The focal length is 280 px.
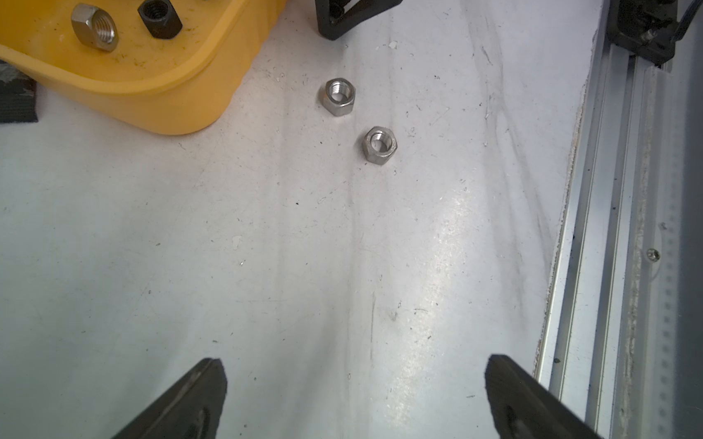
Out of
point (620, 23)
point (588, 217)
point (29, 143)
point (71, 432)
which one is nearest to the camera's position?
point (71, 432)

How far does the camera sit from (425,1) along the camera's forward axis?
0.837 ft

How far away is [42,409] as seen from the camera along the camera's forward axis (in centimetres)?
14.9

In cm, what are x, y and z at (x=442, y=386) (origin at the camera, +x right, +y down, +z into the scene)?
(6.0, 10.4, 19.1)

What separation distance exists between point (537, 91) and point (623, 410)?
247 mm

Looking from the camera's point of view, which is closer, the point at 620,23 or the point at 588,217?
the point at 588,217

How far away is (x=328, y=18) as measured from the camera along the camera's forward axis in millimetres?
200

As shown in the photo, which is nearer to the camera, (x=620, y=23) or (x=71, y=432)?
(x=71, y=432)

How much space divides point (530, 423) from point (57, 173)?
10.45 inches

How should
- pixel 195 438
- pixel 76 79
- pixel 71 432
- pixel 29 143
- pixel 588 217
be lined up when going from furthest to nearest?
pixel 588 217
pixel 29 143
pixel 71 432
pixel 76 79
pixel 195 438

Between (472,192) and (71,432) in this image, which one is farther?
(472,192)

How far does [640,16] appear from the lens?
0.940ft

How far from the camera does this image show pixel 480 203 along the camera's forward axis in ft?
0.73

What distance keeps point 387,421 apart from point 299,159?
0.567ft

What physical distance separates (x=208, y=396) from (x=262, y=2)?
0.20 meters

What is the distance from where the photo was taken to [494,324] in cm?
20.6

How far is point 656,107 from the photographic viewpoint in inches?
11.06

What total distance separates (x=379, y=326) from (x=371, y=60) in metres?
0.20

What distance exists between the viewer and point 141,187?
0.18 meters

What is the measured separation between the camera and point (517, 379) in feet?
0.27

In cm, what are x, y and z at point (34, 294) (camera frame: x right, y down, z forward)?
(-18.4, 4.1, 15.8)

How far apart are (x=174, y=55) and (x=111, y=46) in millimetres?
40

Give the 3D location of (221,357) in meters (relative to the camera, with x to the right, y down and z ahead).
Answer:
(-0.079, 0.078, 0.170)
